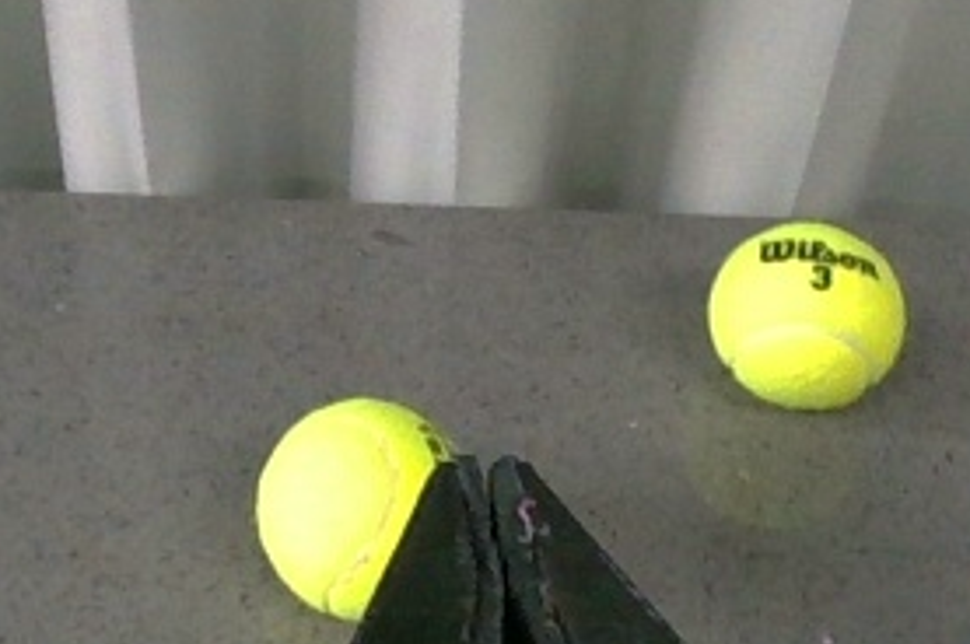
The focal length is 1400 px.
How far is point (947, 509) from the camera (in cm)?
49.0
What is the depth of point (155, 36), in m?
0.59
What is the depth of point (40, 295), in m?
0.58
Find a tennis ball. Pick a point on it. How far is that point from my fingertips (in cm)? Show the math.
Where the fingertips would meet: at (449, 514), depth: about 10.2 cm
Tennis ball: at (807, 306), depth: about 49.4 cm
Forward = object depth - fingertip depth = 49.4 - 10.2 = 39.2 cm
Right of the fingertips: about 16.1 cm
Down from the fingertips: about 0.9 cm
Straight-line distance = sqrt(forward^2 + right^2 + down^2) = sqrt(39.2^2 + 16.1^2 + 0.9^2) = 42.4 cm
